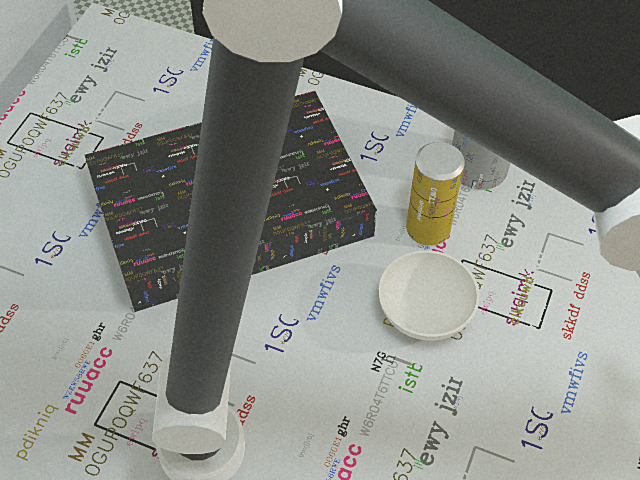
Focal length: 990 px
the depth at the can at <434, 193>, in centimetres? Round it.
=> 108 cm.
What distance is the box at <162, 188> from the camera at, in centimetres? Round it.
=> 114 cm.
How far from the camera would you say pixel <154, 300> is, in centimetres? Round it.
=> 111 cm.
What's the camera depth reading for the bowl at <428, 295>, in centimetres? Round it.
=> 113 cm.
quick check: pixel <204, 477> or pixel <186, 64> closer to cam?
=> Pixel <204, 477>.
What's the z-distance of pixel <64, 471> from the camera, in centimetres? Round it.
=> 101 cm.
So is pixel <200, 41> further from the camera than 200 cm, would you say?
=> No.
